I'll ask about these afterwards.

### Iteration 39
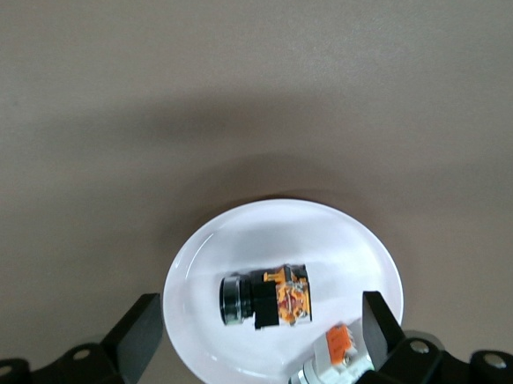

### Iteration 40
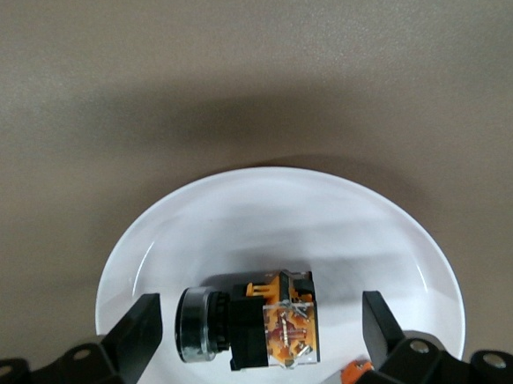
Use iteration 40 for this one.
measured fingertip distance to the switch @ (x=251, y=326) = 0.5 inches.

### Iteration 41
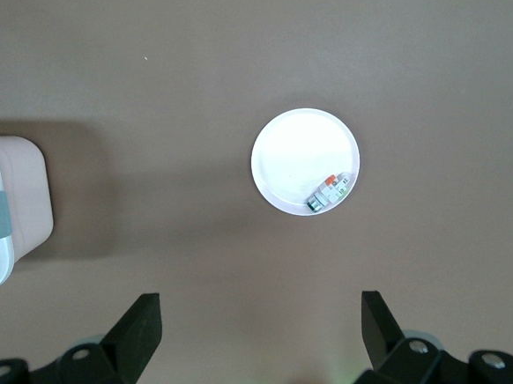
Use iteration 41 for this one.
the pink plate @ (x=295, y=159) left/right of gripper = Right.
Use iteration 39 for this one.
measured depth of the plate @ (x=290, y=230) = 10.5 inches.
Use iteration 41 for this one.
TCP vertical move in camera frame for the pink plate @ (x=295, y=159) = Up.
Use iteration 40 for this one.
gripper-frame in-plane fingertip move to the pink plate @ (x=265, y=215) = 0.0 inches to the right / 1.5 inches up.
